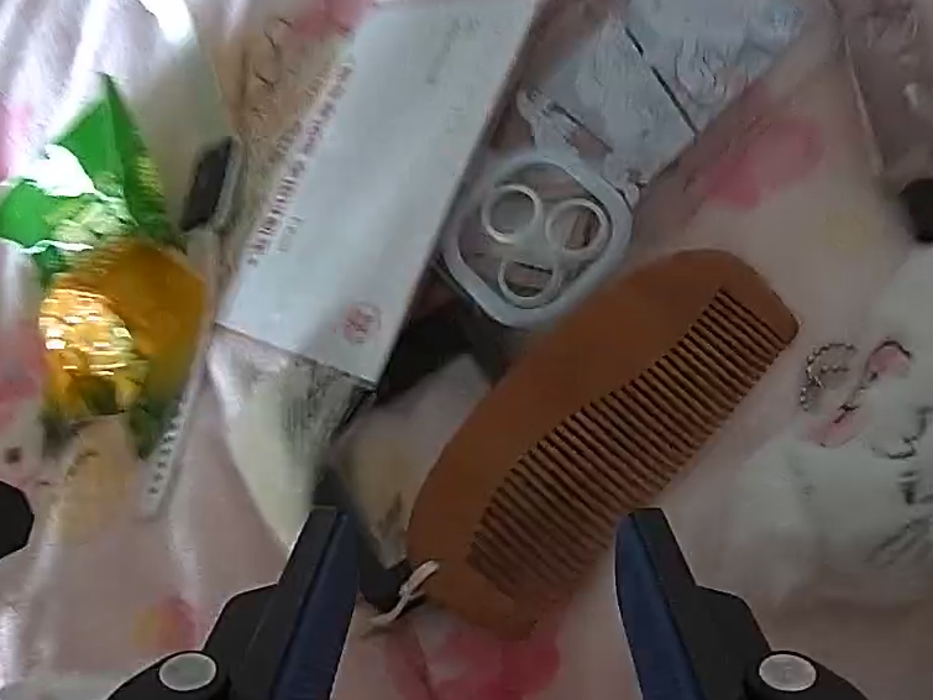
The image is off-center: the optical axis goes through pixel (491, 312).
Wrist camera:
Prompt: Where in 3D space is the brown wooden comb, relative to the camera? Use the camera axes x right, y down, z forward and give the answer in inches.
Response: (1.6, 0.4, 7.5)

